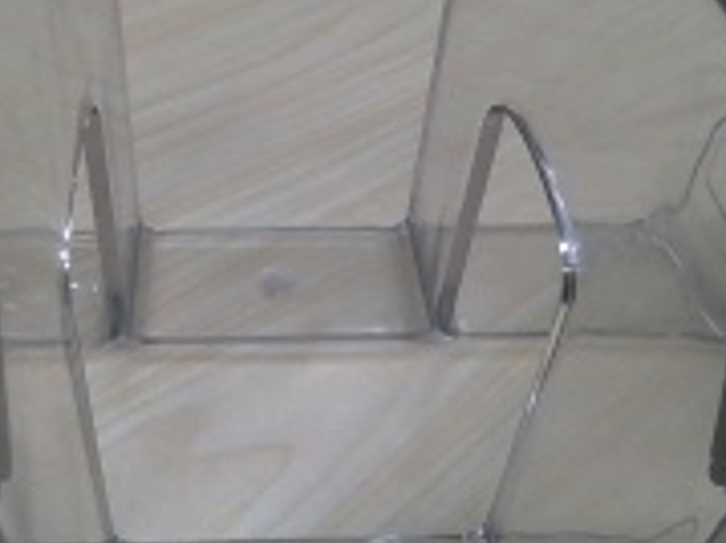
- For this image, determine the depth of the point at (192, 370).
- Roughly 0.215 metres from the viewpoint.
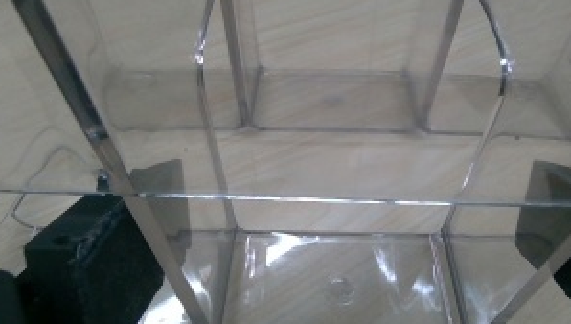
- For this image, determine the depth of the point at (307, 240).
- Roughly 0.163 metres from the viewpoint.
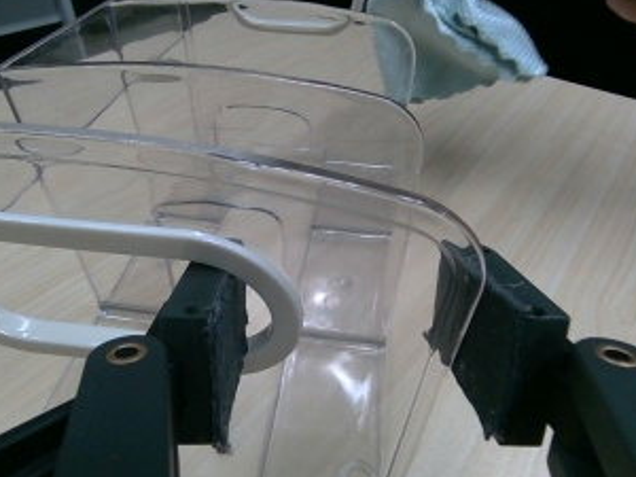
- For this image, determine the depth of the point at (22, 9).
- Roughly 1.663 metres from the viewpoint.
